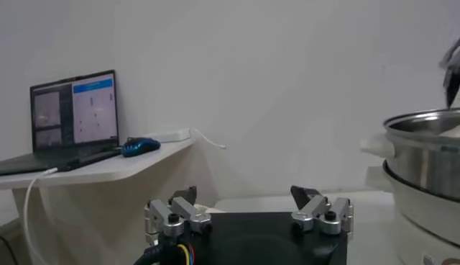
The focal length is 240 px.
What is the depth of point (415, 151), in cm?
28.9
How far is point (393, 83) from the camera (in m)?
0.59
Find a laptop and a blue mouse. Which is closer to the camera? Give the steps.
Laptop: at (72, 102), depth: about 77.7 cm
Blue mouse: at (138, 145), depth: about 52.4 cm
Depths: 52.4 < 77.7
Answer: blue mouse
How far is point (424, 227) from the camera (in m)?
0.30
